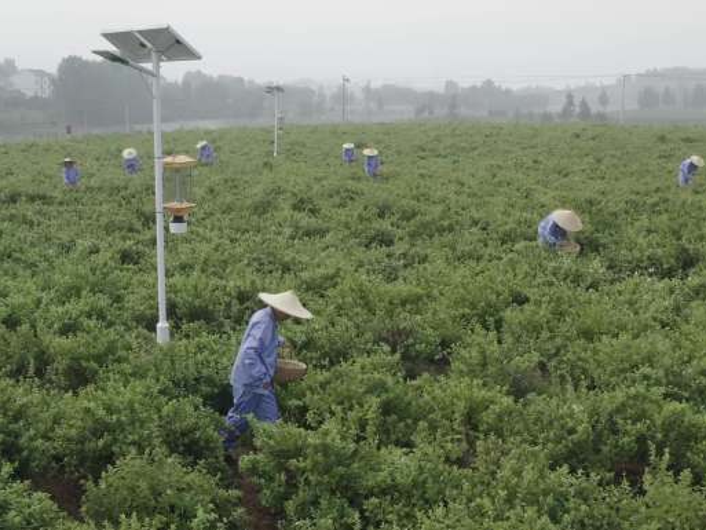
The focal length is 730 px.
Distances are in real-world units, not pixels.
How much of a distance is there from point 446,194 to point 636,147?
31.8ft

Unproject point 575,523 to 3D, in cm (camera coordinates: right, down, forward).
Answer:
(133, 155, 443)

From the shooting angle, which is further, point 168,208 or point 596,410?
point 168,208

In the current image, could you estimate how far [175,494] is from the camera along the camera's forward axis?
4.39m

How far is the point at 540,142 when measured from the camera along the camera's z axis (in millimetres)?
23228

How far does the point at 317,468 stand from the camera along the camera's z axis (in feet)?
15.6

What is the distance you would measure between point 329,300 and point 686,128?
73.6ft

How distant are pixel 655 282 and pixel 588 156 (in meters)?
11.8

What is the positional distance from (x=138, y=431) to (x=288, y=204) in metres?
8.60

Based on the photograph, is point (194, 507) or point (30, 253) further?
point (30, 253)

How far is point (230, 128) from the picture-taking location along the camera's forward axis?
33469 millimetres

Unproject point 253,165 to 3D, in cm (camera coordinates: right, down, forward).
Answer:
(-254, -254, 1856)

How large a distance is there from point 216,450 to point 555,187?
11466 mm

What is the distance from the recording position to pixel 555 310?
26.0ft

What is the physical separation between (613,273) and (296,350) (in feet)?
15.9

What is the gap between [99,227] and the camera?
1171cm

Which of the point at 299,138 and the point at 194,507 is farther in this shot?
the point at 299,138

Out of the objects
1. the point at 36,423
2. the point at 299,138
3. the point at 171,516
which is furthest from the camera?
the point at 299,138

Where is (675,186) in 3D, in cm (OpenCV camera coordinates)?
(645, -157, 1498)

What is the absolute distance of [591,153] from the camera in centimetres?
2064

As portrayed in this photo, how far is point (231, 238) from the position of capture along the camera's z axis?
11.2m

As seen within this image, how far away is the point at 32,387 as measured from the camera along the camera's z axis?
5977mm

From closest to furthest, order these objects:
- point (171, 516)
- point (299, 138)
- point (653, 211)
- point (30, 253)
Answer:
point (171, 516) < point (30, 253) < point (653, 211) < point (299, 138)
